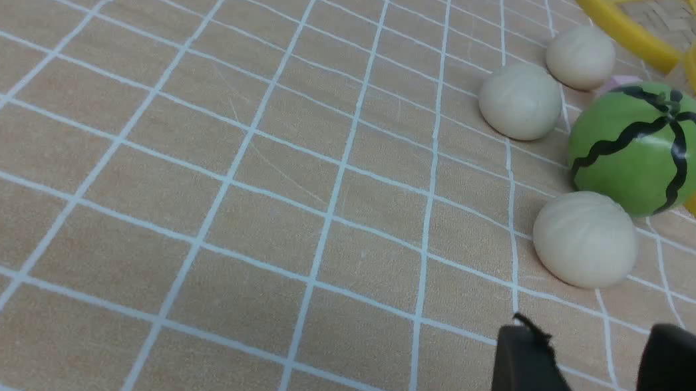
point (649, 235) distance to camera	35.8 cm
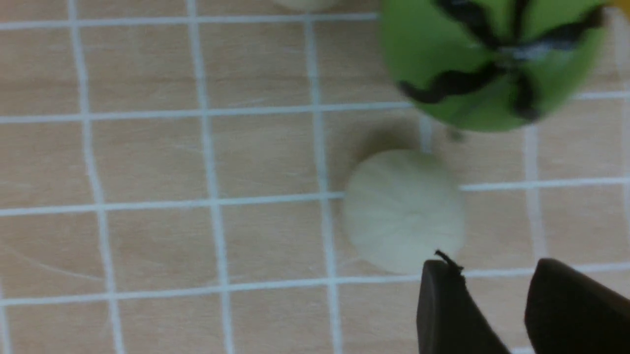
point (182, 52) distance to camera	19.0 cm
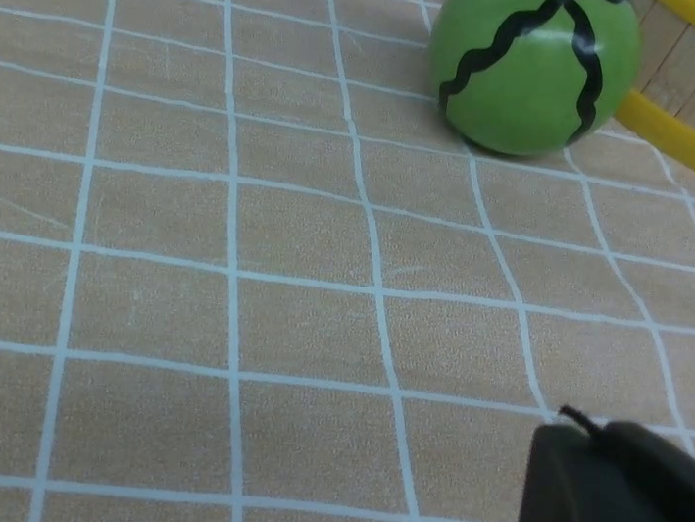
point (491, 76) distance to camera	32.3 cm
